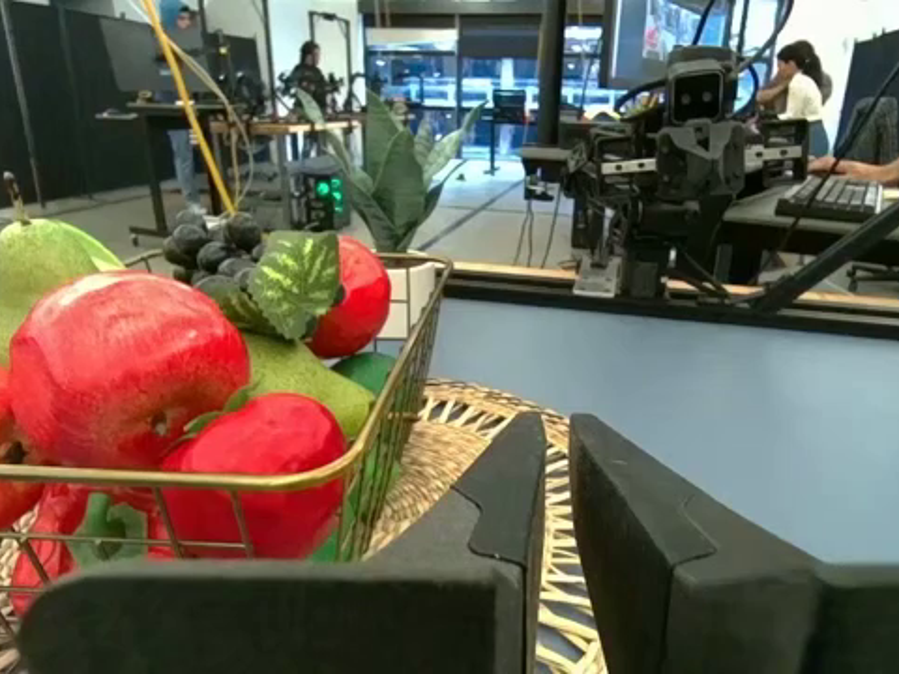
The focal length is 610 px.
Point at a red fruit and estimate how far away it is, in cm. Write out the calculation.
Position in the image: (128, 349)
Edges: (52, 294), (179, 437)
Size in pixels = sqrt((179 - 52)**2 + (437 - 294)**2) = 191 px
Physical size ~ 6.8 cm
Depth = focal length * physical size / size in pixels = 610 * 6.8 / 191 = 21.7 cm
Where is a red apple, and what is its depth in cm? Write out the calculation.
Position in the image: (349, 326)
Edges: (339, 356), (371, 251)
Size in pixels = sqrt((371 - 339)**2 + (356 - 251)**2) = 110 px
Physical size ~ 7.3 cm
Depth = focal length * physical size / size in pixels = 610 * 7.3 / 110 = 40.5 cm
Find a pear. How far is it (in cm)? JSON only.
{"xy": [291, 371], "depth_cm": 29.2}
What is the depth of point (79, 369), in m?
0.204
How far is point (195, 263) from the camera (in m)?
0.332
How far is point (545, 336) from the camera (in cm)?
65.3
